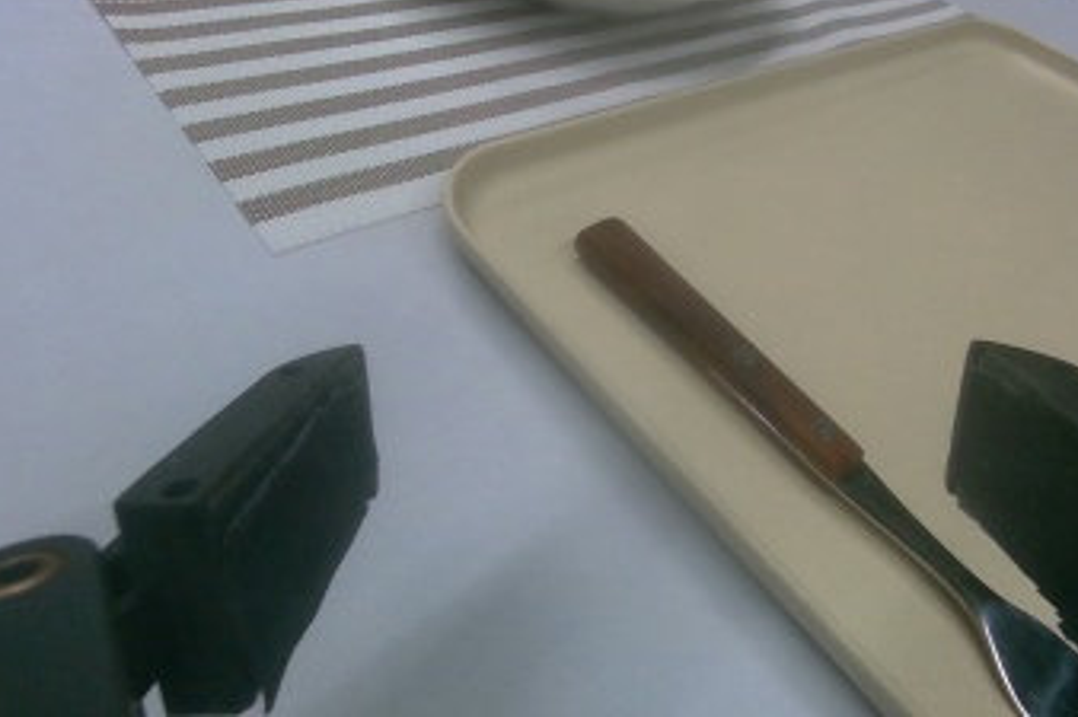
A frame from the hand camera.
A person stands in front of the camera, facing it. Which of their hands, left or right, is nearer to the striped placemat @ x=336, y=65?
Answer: Right
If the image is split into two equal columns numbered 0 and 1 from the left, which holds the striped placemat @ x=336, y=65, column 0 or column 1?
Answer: Column 0
